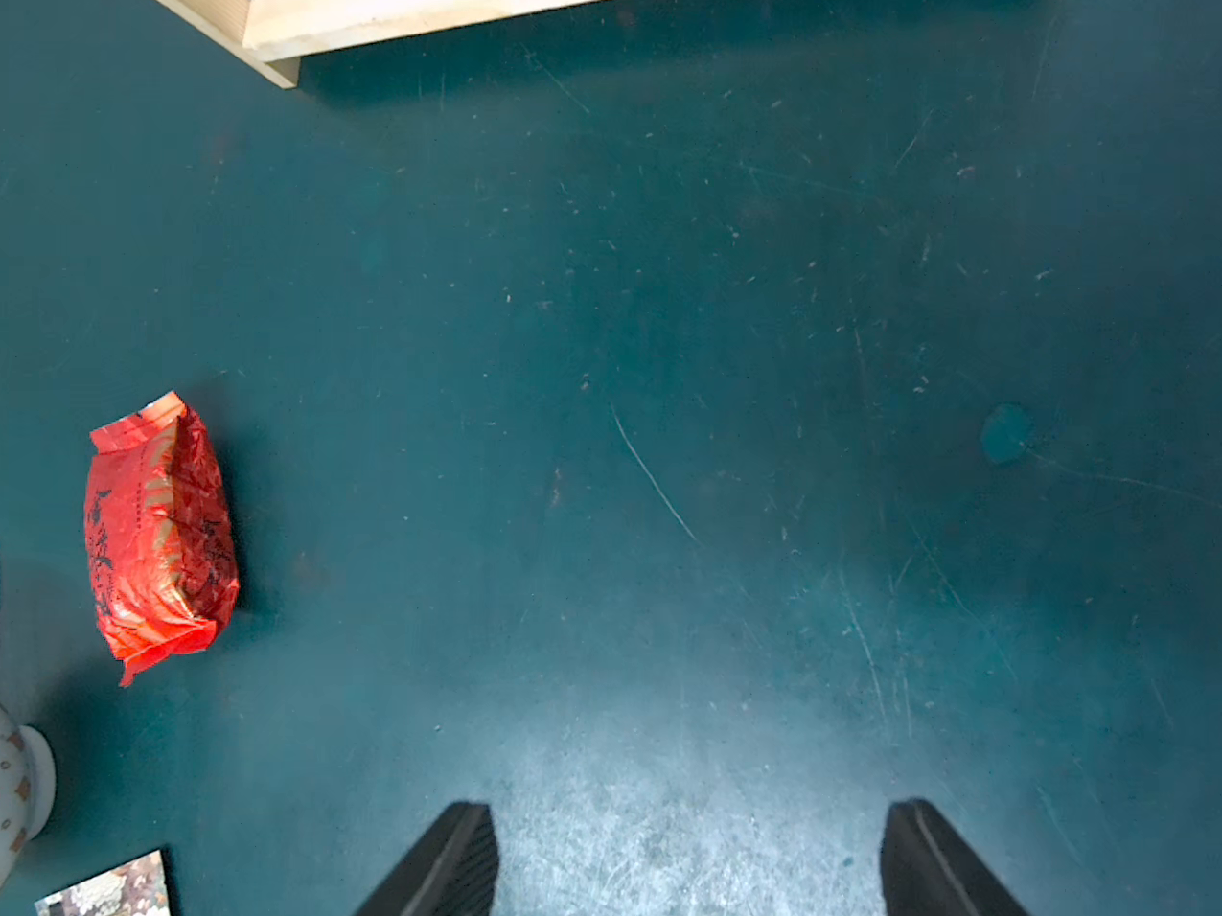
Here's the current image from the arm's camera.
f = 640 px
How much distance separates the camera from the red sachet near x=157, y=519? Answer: 24.3 cm
